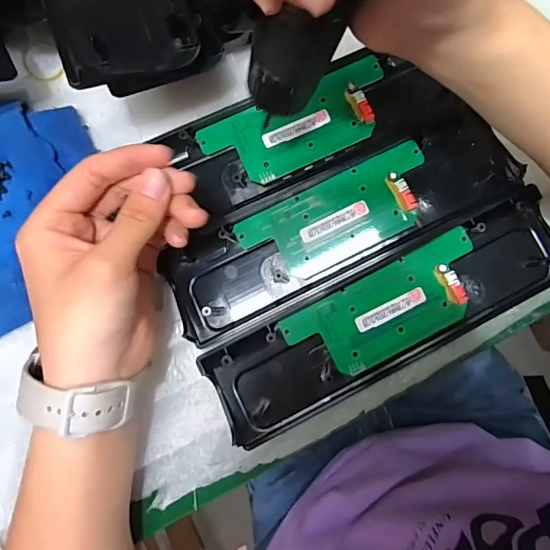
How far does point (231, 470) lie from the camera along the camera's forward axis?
0.31m

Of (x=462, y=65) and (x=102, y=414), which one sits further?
(x=102, y=414)

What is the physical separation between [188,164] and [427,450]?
324 mm

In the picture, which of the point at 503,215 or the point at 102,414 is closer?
the point at 102,414

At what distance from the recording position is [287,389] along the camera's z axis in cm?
30.1

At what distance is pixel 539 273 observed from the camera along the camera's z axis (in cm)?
28.2

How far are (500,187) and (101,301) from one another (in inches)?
10.08

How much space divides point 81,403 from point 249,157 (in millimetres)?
174

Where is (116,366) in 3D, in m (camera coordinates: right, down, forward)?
(-0.078, 0.044, 0.240)

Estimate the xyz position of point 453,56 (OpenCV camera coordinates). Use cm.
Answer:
(6.7, -8.2, 14.7)

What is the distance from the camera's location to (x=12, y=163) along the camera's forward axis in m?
0.33

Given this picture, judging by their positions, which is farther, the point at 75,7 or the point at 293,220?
the point at 293,220

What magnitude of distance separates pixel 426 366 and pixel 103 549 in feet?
0.70

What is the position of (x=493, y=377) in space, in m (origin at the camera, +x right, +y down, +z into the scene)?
(0.231, 0.107, 0.444)

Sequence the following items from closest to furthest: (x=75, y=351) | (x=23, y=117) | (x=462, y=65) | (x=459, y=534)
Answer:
1. (x=462, y=65)
2. (x=75, y=351)
3. (x=459, y=534)
4. (x=23, y=117)

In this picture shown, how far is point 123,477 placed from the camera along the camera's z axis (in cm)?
27.6

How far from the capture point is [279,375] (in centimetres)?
30.1

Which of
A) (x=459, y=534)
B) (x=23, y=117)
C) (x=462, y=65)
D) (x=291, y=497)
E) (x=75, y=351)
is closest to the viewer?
(x=462, y=65)

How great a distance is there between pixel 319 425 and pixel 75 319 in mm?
165

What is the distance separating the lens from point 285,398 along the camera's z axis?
30.0cm

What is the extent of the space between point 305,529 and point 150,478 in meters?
0.18

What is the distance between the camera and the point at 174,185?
23.9cm

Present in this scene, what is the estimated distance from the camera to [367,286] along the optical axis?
28.6 cm
